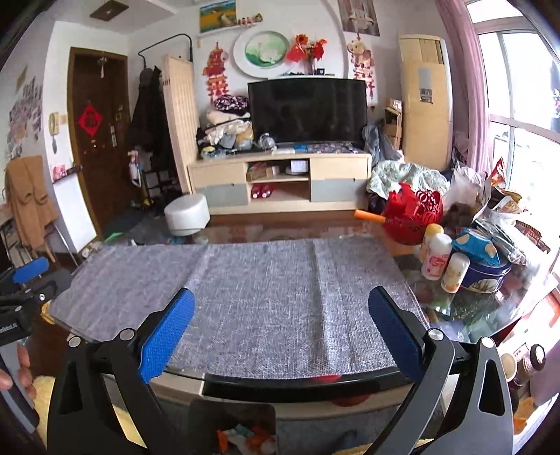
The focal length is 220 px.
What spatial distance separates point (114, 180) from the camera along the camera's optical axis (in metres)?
1.967

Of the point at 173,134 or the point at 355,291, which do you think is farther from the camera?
the point at 173,134

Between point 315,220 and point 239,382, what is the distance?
145.2 centimetres

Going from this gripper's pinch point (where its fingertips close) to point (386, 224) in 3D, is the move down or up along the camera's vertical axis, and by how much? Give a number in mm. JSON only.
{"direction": "up", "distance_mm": 53}

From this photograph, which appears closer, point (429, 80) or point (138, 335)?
point (138, 335)

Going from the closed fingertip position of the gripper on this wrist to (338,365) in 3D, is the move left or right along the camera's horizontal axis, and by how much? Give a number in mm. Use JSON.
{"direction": "right", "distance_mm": 90}

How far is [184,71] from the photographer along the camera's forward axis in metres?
1.402

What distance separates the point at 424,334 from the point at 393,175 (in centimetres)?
175.9

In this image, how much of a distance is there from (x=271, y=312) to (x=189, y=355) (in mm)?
177

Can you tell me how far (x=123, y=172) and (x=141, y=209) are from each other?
56.9cm

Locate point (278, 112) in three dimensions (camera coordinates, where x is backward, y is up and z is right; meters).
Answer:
(-1.748, 1.061, -0.009)

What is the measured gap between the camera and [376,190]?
1.501 meters

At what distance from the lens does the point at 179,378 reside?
39.5 cm

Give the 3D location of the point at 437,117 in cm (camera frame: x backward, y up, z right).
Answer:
(-126.4, 95.0, 132.9)

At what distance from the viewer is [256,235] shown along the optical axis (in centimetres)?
153.9

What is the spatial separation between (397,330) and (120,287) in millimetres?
639

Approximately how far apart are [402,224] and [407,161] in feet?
5.075

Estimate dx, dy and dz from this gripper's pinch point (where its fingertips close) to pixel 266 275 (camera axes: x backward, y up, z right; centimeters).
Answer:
(-36.6, -7.0, -3.1)

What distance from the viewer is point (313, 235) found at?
4.864 ft

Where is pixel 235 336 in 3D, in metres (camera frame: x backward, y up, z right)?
(-0.347, -0.191, -0.079)

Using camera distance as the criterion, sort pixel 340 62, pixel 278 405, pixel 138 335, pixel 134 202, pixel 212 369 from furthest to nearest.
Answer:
pixel 134 202 > pixel 340 62 > pixel 278 405 > pixel 212 369 > pixel 138 335

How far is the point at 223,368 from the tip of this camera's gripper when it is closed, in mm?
261

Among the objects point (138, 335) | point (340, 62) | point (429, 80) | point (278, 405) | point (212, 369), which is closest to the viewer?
point (138, 335)

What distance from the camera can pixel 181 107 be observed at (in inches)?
58.03

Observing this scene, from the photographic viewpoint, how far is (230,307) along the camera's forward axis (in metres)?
0.413

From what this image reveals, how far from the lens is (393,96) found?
1.646 m

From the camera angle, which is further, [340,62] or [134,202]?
[134,202]
